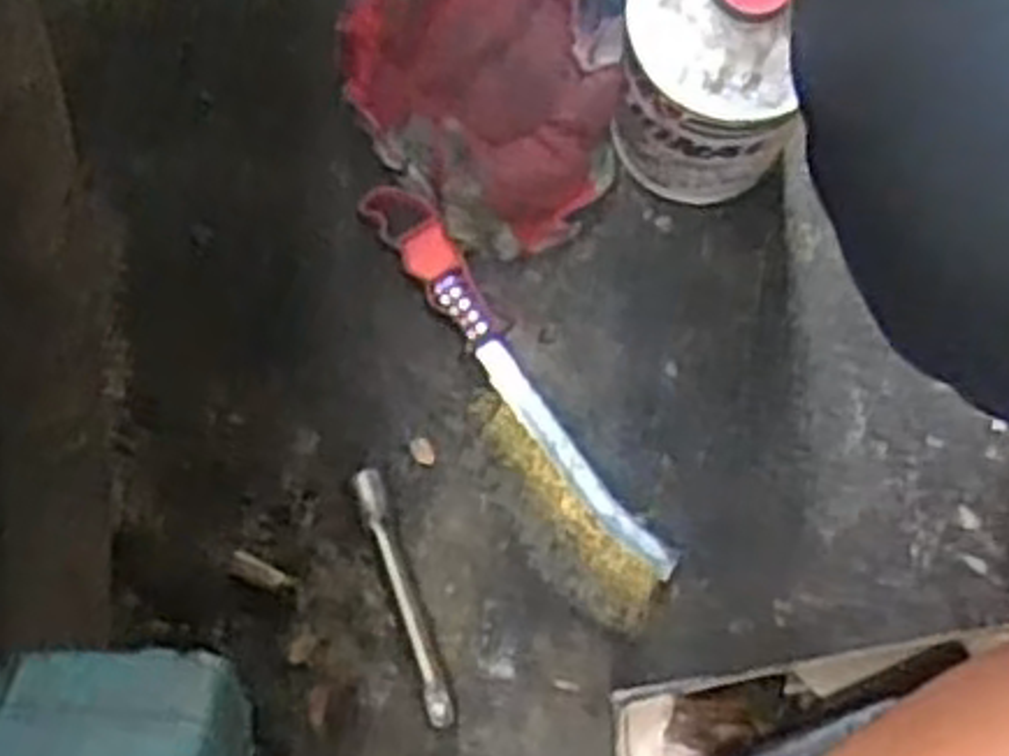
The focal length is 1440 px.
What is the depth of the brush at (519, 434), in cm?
70.2
